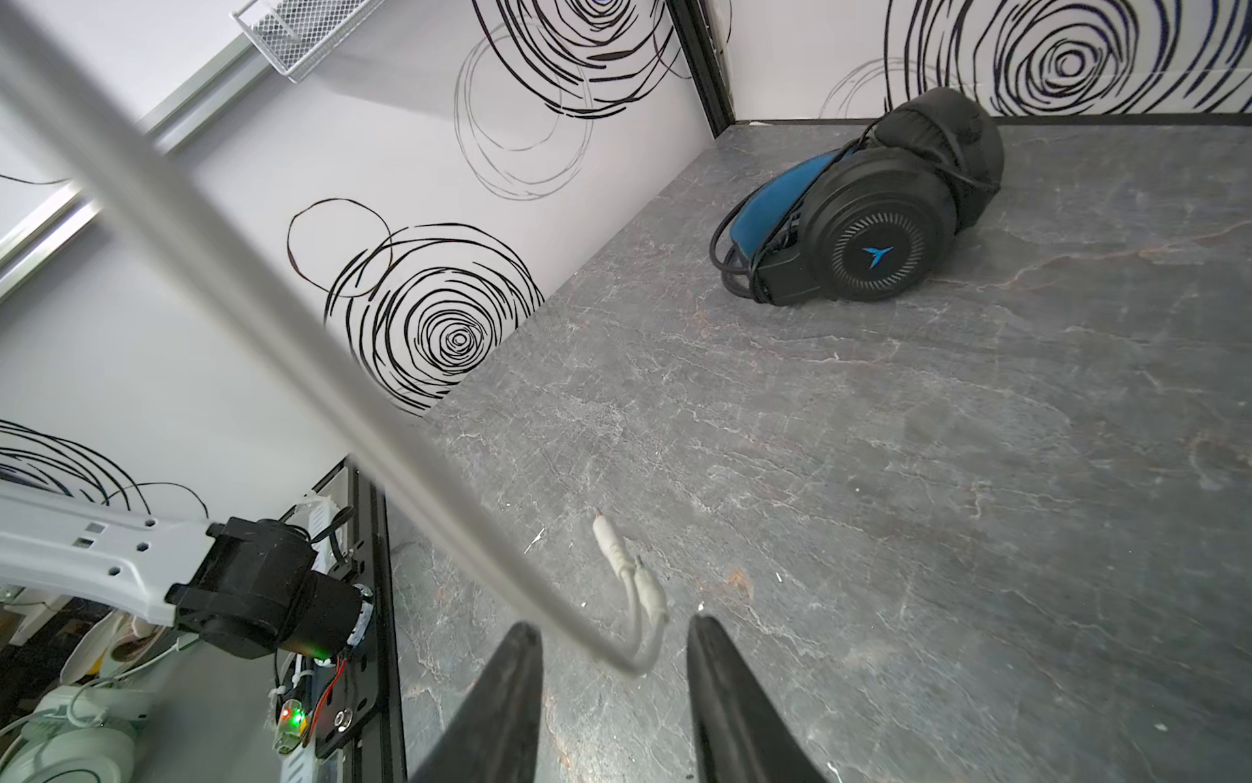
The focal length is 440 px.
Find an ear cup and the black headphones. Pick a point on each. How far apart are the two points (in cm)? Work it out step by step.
Ear cup: pixel (880, 210), depth: about 29.1 cm
Black headphones: pixel (845, 230), depth: about 30.5 cm
Offset across the image: about 1.8 cm
Depth offset = 30.5 - 29.1 = 1.4 cm
Distance = sqrt(offset across the image^2 + depth offset^2) = sqrt(1.8^2 + 1.4^2) = 2.3 cm
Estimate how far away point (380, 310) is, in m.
0.625
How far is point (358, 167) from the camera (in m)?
0.548
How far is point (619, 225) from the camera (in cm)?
73.2
